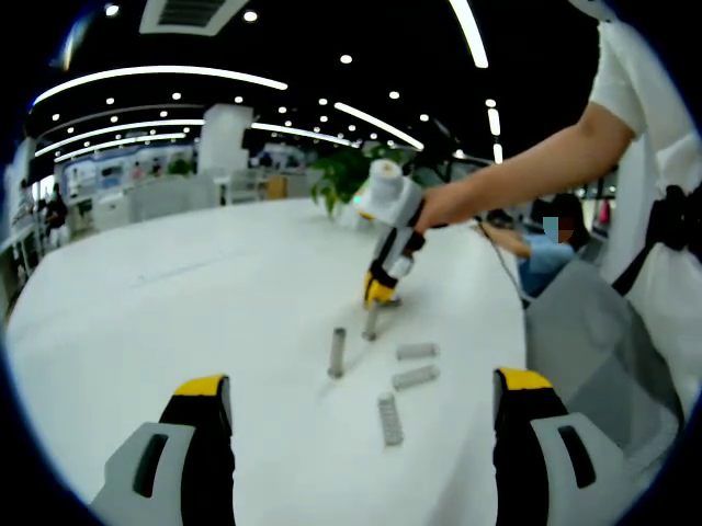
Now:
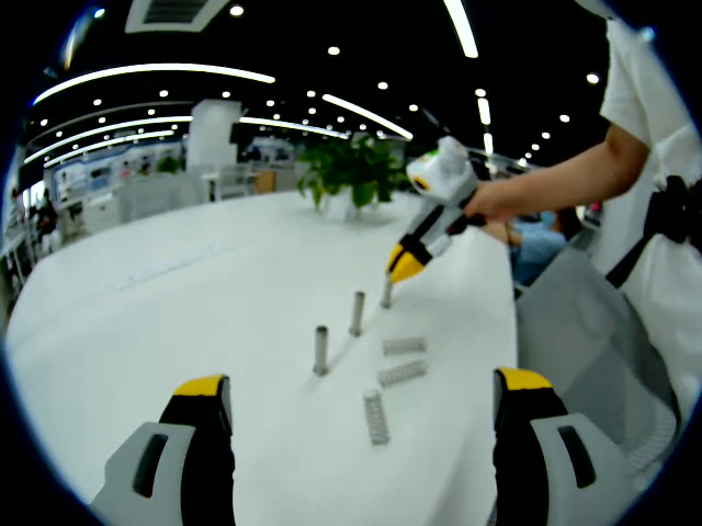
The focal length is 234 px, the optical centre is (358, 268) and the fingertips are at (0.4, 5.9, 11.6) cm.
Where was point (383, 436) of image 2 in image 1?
[397, 437]
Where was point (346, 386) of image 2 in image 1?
[360, 389]
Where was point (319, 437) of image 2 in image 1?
[333, 439]
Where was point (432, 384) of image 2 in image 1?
[444, 388]
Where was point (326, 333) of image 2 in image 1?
[343, 335]
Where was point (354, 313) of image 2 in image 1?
[369, 318]
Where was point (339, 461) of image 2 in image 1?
[352, 462]
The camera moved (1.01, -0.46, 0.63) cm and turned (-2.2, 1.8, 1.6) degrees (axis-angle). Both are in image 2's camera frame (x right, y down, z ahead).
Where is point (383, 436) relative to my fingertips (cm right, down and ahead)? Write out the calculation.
Same point in image 1: (397, 437)
Lens distortion: too large to triangulate
Estimated depth: about 16.0 cm
Right of the camera: about 2.1 cm
Down from the camera: about 14.3 cm
From the fingertips = (right, down, depth) - fingertips = (2.1, 14.3, 16.0) - (0.4, 5.9, 11.6) = (1.7, 8.4, 4.4) cm
Between the fingers? no
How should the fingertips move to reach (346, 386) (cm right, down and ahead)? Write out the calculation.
Same point in image 1: (360, 389)
Lens distortion: too large to triangulate
Estimated depth: about 20.8 cm
Right of the camera: about -1.2 cm
Down from the camera: about 11.6 cm
From the fingertips = (right, down, depth) - fingertips = (-1.2, 11.6, 20.8) - (0.4, 5.9, 11.6) = (-1.6, 5.7, 9.2) cm
Between the fingers? no
